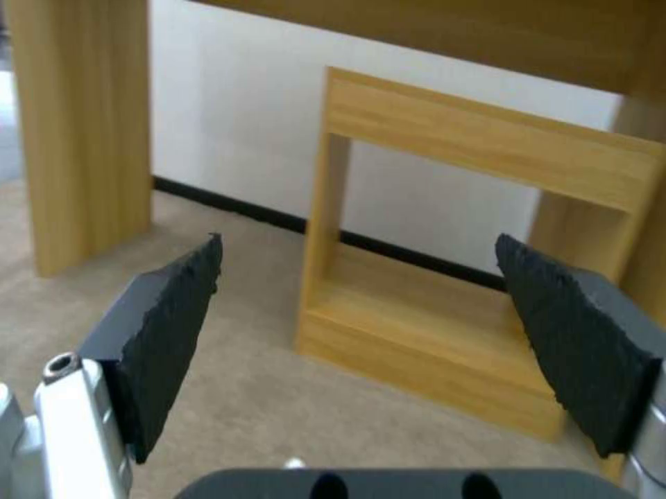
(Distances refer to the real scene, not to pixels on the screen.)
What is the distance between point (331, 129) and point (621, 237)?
54.0 cm

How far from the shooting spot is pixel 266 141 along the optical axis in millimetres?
1301

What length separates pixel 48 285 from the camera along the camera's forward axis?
809 mm

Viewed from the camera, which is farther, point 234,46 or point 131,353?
point 234,46

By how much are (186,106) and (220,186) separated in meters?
0.265

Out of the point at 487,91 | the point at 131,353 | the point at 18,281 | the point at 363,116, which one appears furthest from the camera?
the point at 487,91

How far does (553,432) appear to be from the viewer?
0.691 m

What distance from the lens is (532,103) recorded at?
3.536 ft

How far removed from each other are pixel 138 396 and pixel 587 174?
2.255ft

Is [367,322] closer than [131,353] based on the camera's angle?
No

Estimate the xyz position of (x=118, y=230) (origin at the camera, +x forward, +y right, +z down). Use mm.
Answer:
(1011, -651, -41)

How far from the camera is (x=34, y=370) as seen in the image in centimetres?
61.7

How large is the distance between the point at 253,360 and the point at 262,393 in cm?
8.4

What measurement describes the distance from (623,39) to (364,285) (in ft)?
2.412

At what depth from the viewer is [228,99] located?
1.292 metres

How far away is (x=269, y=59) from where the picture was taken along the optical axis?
4.026 ft

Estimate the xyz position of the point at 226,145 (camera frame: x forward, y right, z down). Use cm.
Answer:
(133.9, -43.1, -30.5)

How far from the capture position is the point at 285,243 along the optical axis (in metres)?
1.261

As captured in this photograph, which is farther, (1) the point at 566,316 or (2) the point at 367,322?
(2) the point at 367,322

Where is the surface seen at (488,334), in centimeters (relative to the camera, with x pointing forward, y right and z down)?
(81.8, 37.1, 15.6)

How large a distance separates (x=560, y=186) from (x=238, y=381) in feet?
2.171

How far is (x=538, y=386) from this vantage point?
27.21 inches

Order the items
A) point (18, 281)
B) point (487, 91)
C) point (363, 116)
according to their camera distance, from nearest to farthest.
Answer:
point (363, 116), point (18, 281), point (487, 91)
